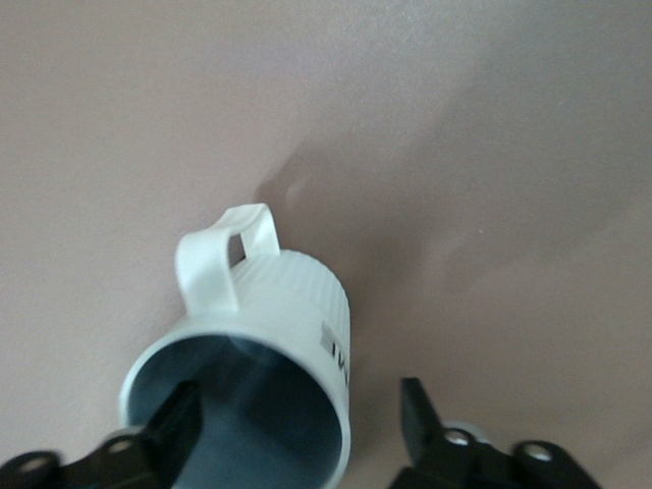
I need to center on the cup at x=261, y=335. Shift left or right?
left
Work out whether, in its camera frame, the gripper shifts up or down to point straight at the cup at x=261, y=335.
up
